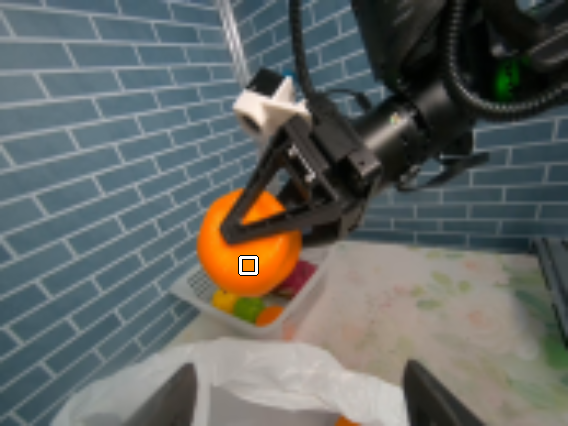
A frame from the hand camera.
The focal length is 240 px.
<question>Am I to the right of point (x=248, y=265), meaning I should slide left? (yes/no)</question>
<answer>Yes.</answer>
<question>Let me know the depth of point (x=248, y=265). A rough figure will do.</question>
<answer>6 inches.</answer>
